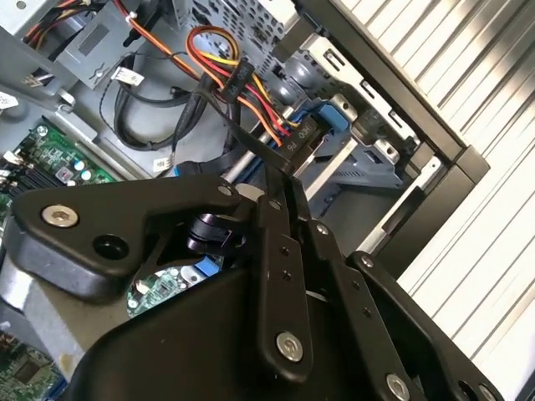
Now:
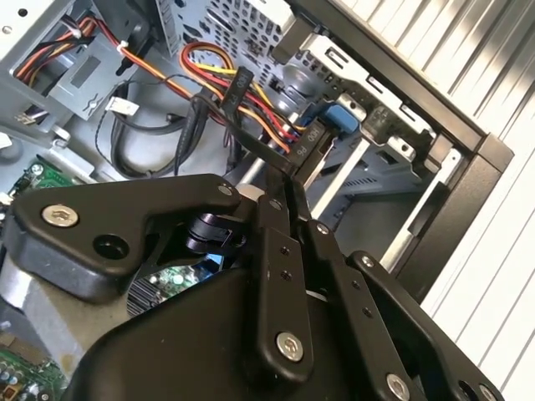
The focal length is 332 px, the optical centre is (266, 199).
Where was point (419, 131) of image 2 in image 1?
[404, 137]
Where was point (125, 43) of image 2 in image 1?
[134, 14]
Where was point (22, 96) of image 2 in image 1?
[30, 60]
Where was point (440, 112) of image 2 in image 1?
[426, 121]
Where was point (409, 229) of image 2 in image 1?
[384, 226]
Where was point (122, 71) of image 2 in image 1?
[129, 42]
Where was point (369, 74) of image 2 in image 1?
[364, 79]
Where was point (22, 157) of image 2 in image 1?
[28, 117]
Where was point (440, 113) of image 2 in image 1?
[425, 122]
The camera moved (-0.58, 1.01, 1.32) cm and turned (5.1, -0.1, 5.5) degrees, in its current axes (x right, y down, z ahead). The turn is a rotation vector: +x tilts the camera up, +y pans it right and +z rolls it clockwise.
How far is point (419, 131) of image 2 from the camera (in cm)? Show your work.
In image 1: (404, 137)
Lens distortion: small
Corrected for the turn = (404, 137) rotated by (-5.1, 0.1, -5.5) degrees = (398, 154)
Parallax in y = 154 − 131 = 23 px
Pixels from centre = 154 − 199 = -45 px
Depth = (focal length × move down − pixels from centre × move ahead) ÷ parallax = (332 × 1.01 − (-45) × 1.32) ÷ 23 = (335.32 − (-59.4)) ÷ 23 = 394.72 ÷ 23 = 17.2 cm
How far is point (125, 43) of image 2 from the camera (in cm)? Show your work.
In image 1: (134, 14)
Lens distortion: small
Corrected for the turn = (134, 14) rotated by (-5.1, 0.1, -5.5) degrees = (125, 64)
Parallax in y = 64 − 43 = 21 px
Pixels from centre = 64 − 199 = -135 px
Depth = (focal length × move down − pixels from centre × move ahead) ÷ parallax = (332 × 1.01 − (-135) × 1.32) ÷ 21 = (335.32 − (-178.2)) ÷ 21 = 513.52 ÷ 21 = 24.5 cm
